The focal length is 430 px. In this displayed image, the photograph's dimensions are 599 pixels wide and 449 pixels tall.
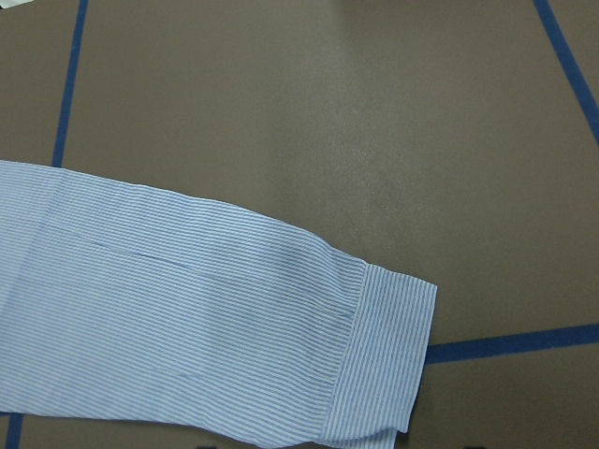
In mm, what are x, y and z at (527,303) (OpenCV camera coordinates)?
(129, 46, 246)

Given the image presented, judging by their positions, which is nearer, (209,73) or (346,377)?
(346,377)

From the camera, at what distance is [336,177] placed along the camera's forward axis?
0.988 feet

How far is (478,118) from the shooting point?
11.69 inches

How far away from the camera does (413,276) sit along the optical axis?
0.870 feet

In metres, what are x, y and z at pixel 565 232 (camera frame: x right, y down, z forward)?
(0.158, 0.006, 0.257)

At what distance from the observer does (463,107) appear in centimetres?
30.2

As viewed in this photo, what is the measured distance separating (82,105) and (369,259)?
0.284 m

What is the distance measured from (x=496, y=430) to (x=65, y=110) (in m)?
0.402

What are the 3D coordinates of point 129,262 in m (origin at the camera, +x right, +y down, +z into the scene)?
(-0.121, 0.028, 0.307)

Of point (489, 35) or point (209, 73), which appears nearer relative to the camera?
point (489, 35)

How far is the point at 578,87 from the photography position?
11.45 inches

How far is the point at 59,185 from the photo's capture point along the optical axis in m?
0.346

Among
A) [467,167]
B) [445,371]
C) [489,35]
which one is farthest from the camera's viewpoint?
[489,35]

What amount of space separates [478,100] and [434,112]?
0.031m

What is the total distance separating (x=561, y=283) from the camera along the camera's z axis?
247 mm

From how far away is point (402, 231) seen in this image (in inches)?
10.91

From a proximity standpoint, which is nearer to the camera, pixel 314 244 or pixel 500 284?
pixel 500 284

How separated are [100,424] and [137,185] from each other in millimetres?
166

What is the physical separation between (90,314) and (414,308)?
0.216 m

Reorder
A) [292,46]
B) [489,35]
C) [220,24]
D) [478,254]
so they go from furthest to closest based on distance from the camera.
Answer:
[220,24], [292,46], [489,35], [478,254]

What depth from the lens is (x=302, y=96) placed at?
33.4cm

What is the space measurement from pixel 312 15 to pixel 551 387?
0.320 m
